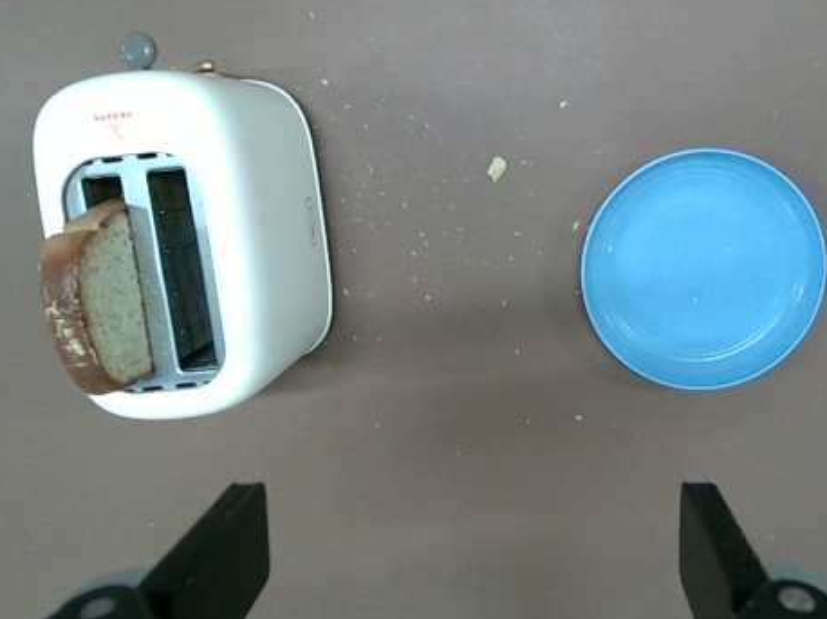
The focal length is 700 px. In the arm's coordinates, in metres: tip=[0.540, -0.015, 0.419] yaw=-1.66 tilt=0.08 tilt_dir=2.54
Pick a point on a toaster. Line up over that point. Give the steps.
Toaster: pixel (208, 152)
Spot straight below the gripper: (528, 227)
Error right in the picture ≈ -0.187 m
Error up in the picture ≈ 0.073 m
Picture right, in the arm's axes = (cos(yaw), sin(yaw)) = (cos(-1.66), sin(-1.66)) = (-0.089, -0.996)
Picture up, in the arm's axes = (-sin(yaw), cos(yaw)) = (0.996, -0.089)
Move = error right · picture right + error up · picture up = -0.187 · (-0.089, -0.996) + 0.073 · (0.996, -0.089) = (0.089, 0.180) m
Goal = tip + move = (0.540, -0.015) + (0.089, 0.180) = (0.629, 0.165) m
Length of the move = √(0.089² + 0.180²) = 0.201 m
Already lined up (within 0.02 m)? 0.201 ≥ 0.02, so no
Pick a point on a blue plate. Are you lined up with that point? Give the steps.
Blue plate: pixel (705, 257)
Spot straight below the gripper: (528, 227)
Error right in the picture ≈ 0.147 m
Error up in the picture ≈ -0.026 m
Picture right, in the arm's axes = (cos(yaw), sin(yaw)) = (cos(-1.66), sin(-1.66)) = (-0.089, -0.996)
Picture up, in the arm's axes = (-sin(yaw), cos(yaw)) = (0.996, -0.089)
Move = error right · picture right + error up · picture up = 0.147 · (-0.089, -0.996) + (-0.026) · (0.996, -0.089) = (-0.039, -0.144) m
Goal = tip + move = (0.540, -0.015) + (-0.039, -0.144) = (0.501, -0.159) m
Length of the move = √((-0.039)² + (-0.144)²) = 0.149 m
Lined up (within 0.02 m)? 0.149 ≥ 0.02, so no
